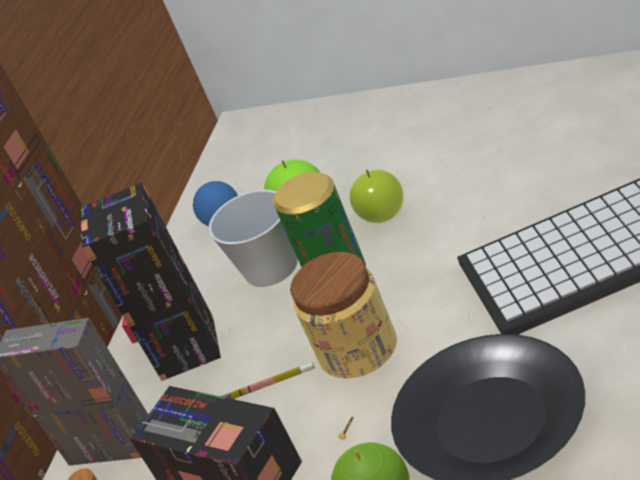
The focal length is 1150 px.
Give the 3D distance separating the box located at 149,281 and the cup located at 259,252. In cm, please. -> 15
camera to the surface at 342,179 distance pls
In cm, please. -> 139
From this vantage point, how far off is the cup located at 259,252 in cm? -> 124
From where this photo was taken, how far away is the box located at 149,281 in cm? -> 114
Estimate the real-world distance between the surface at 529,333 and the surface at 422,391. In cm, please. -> 12
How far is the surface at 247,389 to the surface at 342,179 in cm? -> 34
